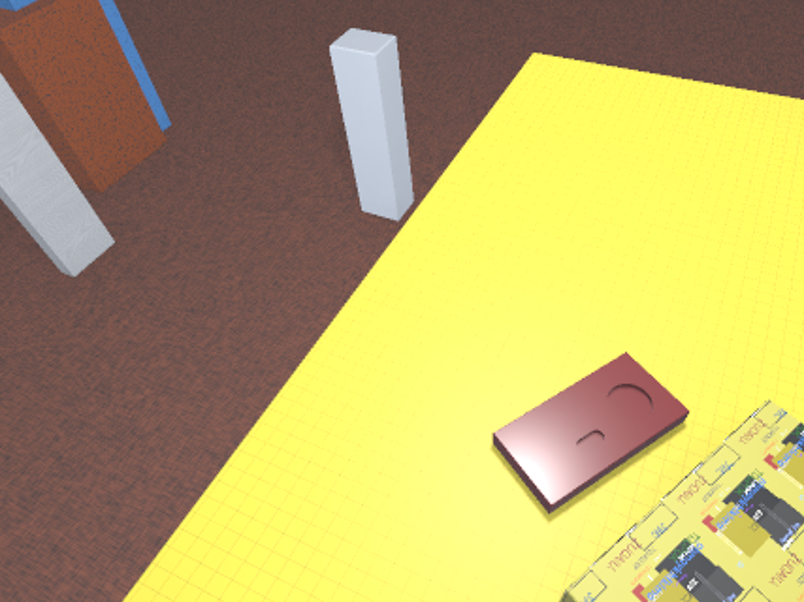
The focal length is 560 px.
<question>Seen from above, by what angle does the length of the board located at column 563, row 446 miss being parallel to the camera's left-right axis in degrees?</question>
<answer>30</answer>
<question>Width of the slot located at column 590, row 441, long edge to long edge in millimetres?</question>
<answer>9</answer>
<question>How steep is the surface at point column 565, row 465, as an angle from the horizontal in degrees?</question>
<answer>0</answer>
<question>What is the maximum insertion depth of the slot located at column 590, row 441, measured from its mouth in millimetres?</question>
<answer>3</answer>
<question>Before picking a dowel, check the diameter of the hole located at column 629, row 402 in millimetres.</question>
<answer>29</answer>
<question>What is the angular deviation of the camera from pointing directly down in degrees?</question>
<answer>43</answer>
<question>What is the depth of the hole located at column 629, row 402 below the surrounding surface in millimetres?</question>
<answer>3</answer>
